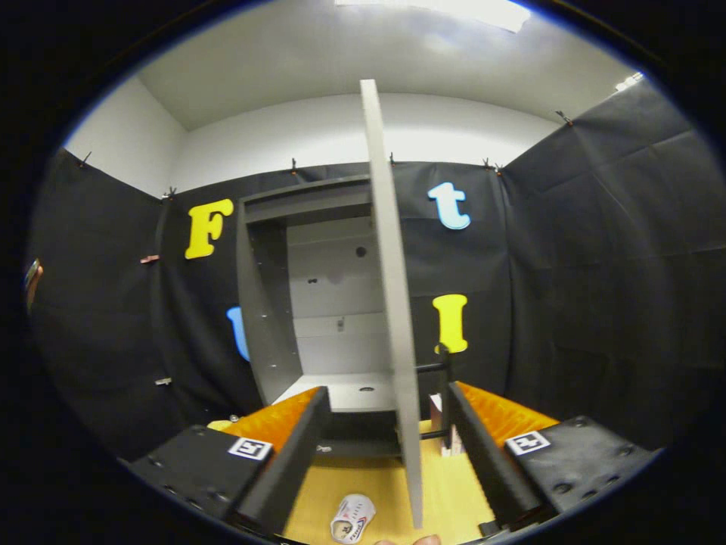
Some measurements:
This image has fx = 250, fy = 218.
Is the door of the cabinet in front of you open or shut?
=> The cabinet door is open.
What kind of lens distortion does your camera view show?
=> The view is a rounded fisheye image with dark edges around it.
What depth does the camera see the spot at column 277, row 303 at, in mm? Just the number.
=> 718
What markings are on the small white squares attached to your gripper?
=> Black marker-like patterns
